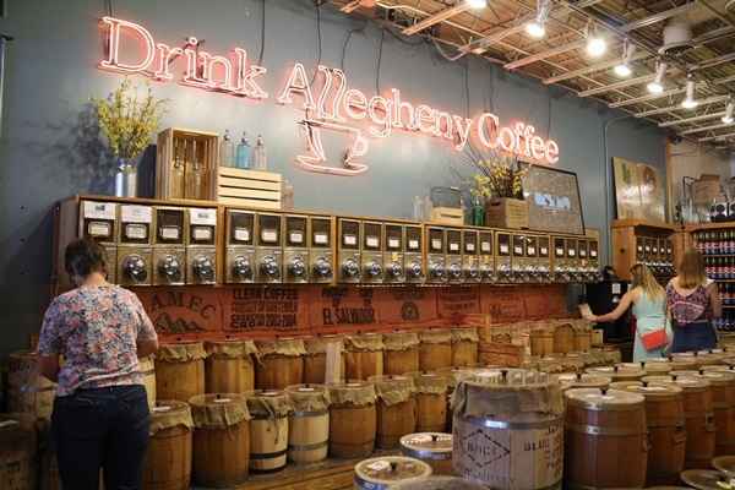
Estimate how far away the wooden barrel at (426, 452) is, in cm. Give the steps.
Opposite edges: (400, 451), (452, 451)
Actual span: about 22.3 cm
Span in the image = 452 - 400 = 52 px
Focal length: about 600 px
Depth = focal length * actual span / span in the image = 600 * 22.3 / 52 = 257.3 cm
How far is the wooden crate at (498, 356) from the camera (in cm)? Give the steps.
Opposite edges: (478, 351), (524, 355)
Actual span: about 39.8 cm
Span in the image = sqrt((524 - 478)^2 + (355 - 351)^2) = 46 px
Depth = focal length * actual span / span in the image = 600 * 39.8 / 46 = 519.1 cm
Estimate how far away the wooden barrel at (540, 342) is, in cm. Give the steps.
Opposite edges: (541, 328), (541, 357)
Actual span: about 28.8 cm
Span in the image = 357 - 328 = 29 px
Depth = focal length * actual span / span in the image = 600 * 28.8 / 29 = 595.9 cm
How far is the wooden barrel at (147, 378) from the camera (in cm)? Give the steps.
Opposite edges: (146, 356), (151, 410)
Actual span: about 32.0 cm
Span in the image = sqrt((151 - 146)^2 + (410 - 356)^2) = 54 px
Depth = focal length * actual span / span in the image = 600 * 32.0 / 54 = 355.6 cm
